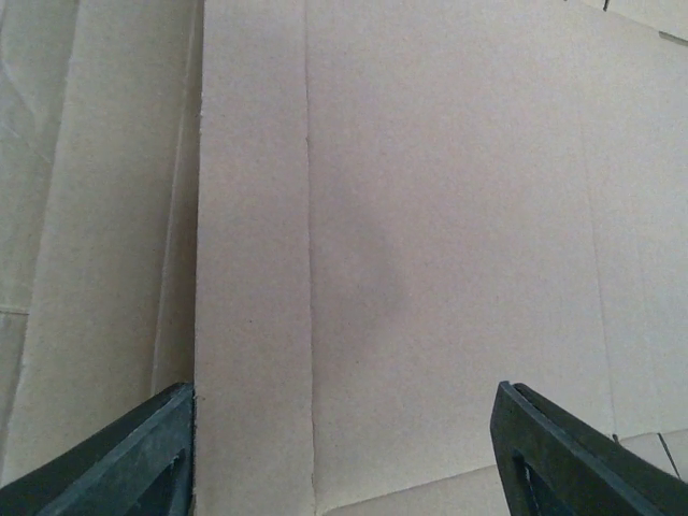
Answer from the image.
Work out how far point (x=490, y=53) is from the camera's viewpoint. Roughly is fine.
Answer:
Approximately 165 millimeters.
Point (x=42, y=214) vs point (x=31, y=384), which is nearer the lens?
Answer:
Point (x=31, y=384).
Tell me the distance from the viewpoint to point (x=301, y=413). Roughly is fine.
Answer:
Approximately 98 millimeters.
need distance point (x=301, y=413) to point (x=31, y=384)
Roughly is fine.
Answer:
Approximately 60 millimeters.
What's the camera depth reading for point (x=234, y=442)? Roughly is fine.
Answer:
Approximately 89 millimeters.
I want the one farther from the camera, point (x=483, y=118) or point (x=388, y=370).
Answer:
Point (x=483, y=118).
